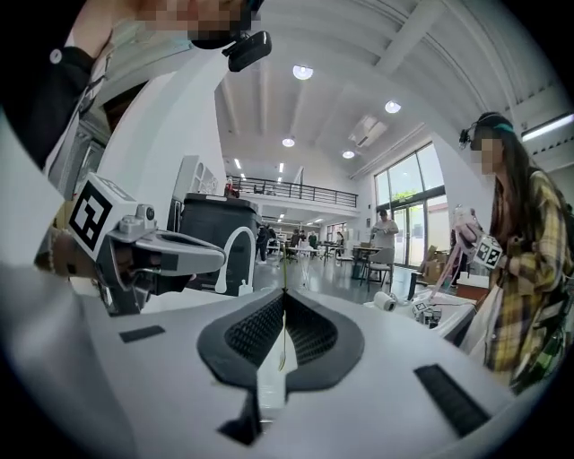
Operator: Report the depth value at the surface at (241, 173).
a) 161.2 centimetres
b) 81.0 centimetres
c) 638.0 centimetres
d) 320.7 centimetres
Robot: c) 638.0 centimetres
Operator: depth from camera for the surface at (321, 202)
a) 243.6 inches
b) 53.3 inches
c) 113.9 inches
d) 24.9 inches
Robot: a) 243.6 inches
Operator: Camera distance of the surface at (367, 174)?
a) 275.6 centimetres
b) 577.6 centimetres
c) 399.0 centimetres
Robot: b) 577.6 centimetres
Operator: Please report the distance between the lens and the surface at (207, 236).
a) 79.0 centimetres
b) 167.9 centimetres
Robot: a) 79.0 centimetres
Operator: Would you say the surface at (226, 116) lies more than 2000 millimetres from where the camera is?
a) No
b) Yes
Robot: b) Yes
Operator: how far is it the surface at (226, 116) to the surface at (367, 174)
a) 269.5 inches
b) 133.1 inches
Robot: a) 269.5 inches
